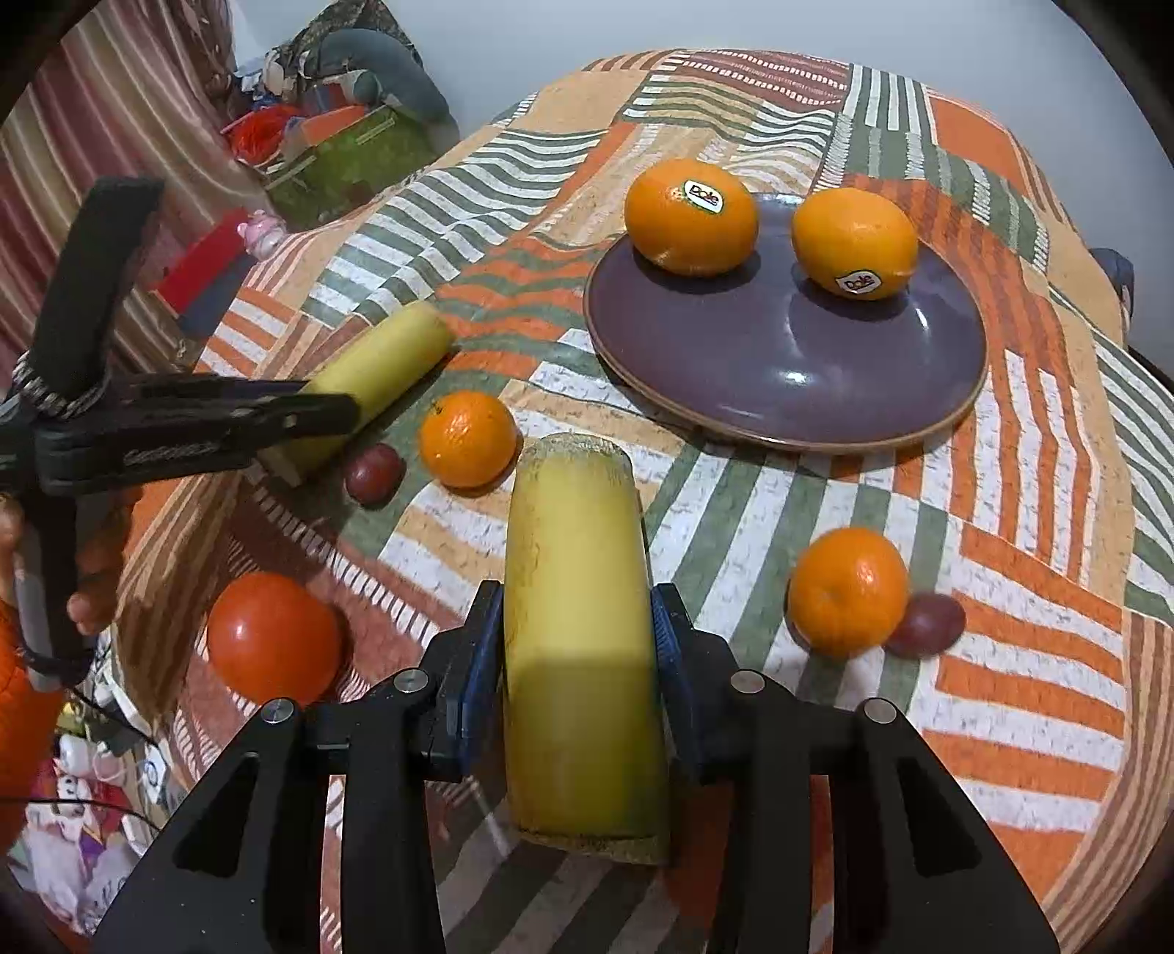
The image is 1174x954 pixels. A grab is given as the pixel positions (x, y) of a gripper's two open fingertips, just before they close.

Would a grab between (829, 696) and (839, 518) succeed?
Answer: Yes

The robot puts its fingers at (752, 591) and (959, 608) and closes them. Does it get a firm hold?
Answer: No

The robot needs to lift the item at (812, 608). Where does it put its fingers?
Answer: [[776, 534], [904, 669]]

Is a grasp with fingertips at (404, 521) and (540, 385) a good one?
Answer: Yes

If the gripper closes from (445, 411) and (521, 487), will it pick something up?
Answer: Yes

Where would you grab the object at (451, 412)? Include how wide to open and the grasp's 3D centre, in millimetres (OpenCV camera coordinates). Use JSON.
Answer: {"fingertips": [[410, 492], [538, 407]], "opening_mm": 60, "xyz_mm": [-39, -14, 171]}

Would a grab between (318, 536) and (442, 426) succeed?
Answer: No

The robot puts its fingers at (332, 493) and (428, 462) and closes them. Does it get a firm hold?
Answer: No

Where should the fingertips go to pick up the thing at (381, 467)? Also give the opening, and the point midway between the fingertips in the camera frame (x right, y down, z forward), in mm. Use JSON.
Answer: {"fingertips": [[336, 520], [419, 438]], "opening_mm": 50, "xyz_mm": [-83, -3, 180]}

